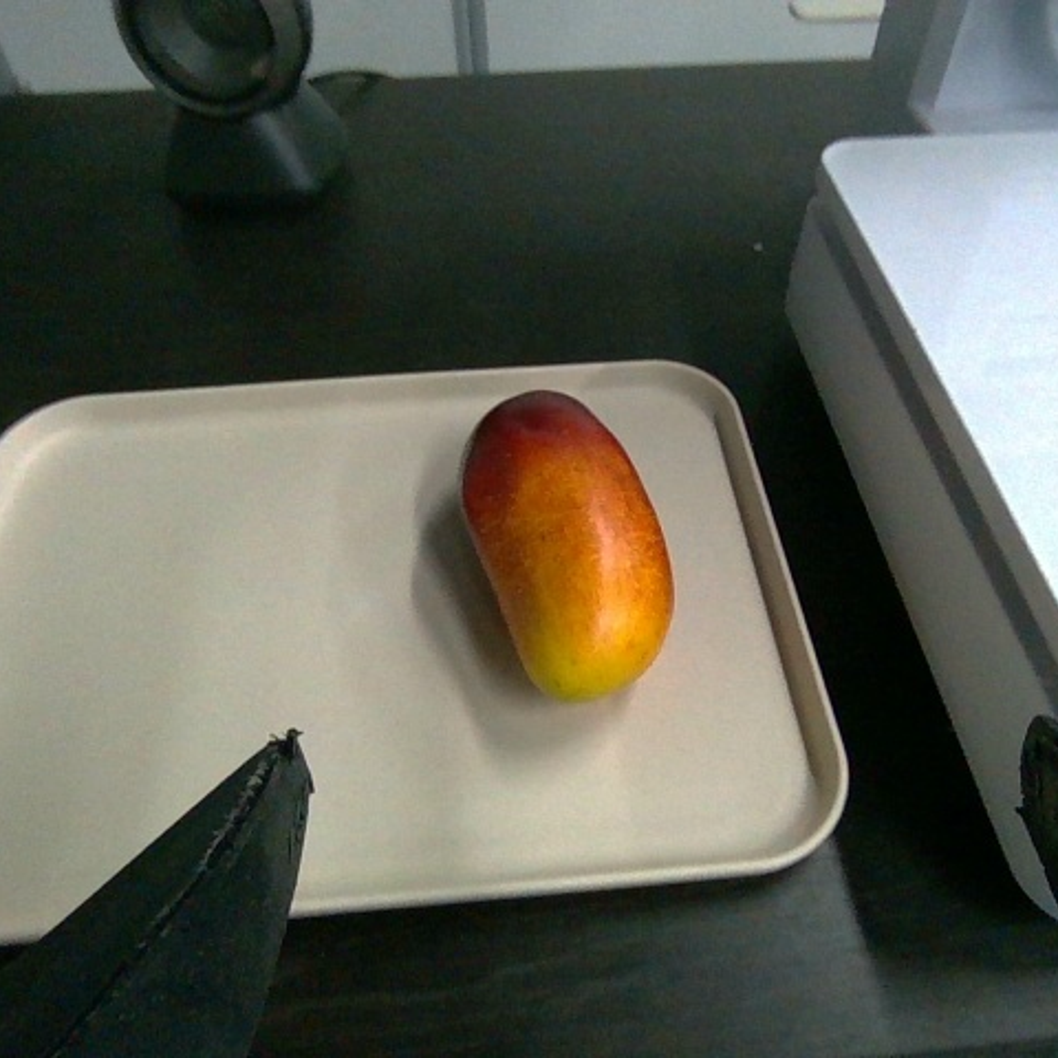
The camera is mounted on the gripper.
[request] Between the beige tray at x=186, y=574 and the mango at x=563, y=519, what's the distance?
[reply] about 15.3 cm
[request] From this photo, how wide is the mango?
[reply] about 5.7 cm
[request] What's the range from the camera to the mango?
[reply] about 26.6 cm
